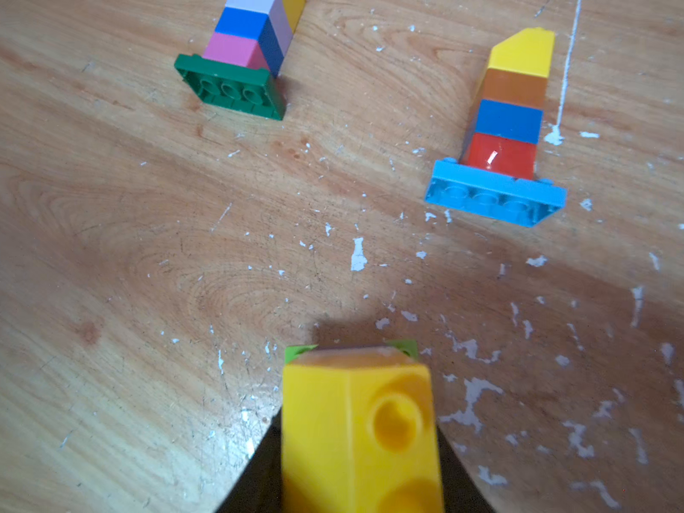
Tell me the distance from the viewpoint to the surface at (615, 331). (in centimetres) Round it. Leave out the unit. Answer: 15
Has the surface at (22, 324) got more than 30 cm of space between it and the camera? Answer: Nope.
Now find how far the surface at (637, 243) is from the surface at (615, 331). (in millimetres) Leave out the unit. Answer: 49
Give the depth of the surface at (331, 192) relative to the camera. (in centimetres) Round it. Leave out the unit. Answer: 19
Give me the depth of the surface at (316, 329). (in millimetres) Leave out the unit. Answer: 170
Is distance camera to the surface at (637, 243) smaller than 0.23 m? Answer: Yep.
